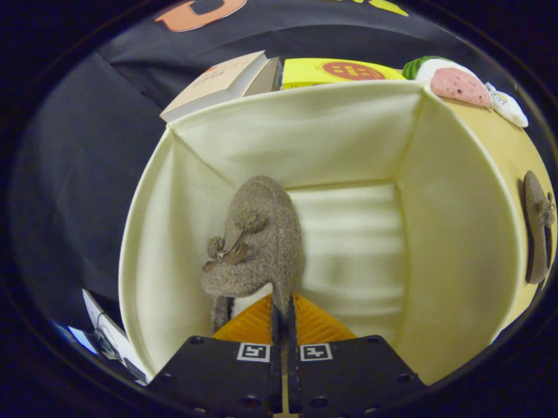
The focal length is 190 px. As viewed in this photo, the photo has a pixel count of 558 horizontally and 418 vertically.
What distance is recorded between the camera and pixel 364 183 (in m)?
0.193

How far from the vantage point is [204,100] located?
236 millimetres

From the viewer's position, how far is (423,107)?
7.8 cm

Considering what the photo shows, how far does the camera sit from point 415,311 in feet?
0.356

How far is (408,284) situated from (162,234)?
217 mm

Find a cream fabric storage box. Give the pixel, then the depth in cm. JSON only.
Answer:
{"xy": [319, 133], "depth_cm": 12.5}

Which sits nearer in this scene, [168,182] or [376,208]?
[168,182]

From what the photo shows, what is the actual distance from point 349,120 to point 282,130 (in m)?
0.048

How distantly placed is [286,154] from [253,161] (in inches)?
1.22

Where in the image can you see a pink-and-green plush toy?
(452, 82)

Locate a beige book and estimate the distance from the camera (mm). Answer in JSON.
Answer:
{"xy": [220, 84], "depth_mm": 230}

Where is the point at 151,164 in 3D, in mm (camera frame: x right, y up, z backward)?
(-85, 35, -100)

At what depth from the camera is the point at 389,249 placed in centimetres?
16.0

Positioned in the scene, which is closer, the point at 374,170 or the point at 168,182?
the point at 168,182

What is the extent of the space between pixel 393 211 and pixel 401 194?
0.024m

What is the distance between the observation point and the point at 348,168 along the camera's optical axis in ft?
0.545

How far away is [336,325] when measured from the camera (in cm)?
8.4

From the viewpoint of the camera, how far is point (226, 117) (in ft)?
0.365

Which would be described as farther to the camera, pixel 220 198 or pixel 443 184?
pixel 220 198

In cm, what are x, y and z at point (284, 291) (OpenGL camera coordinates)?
(0.3, -6.4, -11.6)

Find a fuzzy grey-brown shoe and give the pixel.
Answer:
[261,238]

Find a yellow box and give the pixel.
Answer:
(339, 72)
